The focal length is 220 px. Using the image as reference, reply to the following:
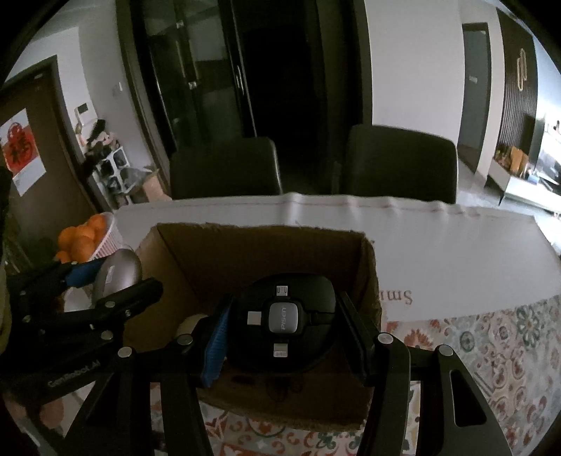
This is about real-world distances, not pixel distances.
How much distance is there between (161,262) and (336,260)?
200 mm

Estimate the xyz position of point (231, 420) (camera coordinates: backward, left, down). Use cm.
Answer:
(-18.8, 6.2, 21.5)

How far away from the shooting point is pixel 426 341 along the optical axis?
0.222 m

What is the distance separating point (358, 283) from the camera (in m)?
0.184

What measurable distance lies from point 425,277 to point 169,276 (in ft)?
1.237

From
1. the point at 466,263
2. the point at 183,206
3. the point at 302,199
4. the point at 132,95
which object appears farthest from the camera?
the point at 132,95

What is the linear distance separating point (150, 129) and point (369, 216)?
162.3 cm

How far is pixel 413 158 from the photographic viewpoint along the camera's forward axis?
20.44 inches

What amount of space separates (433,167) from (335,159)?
3.260 feet

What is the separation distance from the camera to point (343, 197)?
46.2cm

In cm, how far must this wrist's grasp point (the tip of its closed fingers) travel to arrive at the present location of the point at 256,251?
8.5

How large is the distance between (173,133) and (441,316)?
70.65 inches

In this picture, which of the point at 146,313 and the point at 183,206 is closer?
the point at 146,313

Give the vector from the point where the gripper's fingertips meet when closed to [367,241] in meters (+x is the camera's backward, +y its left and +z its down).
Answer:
(-0.034, -0.066, -0.037)

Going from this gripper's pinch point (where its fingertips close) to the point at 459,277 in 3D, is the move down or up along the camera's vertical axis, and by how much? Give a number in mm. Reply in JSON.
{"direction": "down", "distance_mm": 24}

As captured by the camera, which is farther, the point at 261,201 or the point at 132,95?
the point at 132,95

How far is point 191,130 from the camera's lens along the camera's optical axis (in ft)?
4.350

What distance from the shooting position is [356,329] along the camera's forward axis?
81 mm

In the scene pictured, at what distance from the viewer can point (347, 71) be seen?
3.186 ft

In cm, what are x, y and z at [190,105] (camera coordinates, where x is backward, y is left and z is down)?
(-117.9, 64.2, -94.2)

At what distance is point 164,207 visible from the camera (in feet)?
1.802

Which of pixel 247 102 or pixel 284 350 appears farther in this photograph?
pixel 247 102

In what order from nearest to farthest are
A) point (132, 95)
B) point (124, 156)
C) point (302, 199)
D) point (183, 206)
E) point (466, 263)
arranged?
point (466, 263)
point (302, 199)
point (183, 206)
point (132, 95)
point (124, 156)

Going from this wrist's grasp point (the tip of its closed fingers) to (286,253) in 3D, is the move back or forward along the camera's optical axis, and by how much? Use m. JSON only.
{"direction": "forward", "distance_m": 0.069}

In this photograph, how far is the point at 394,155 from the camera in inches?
21.15

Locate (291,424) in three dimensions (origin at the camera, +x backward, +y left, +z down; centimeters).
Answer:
(-8.3, -0.4, 9.5)

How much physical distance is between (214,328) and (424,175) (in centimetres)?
67.0
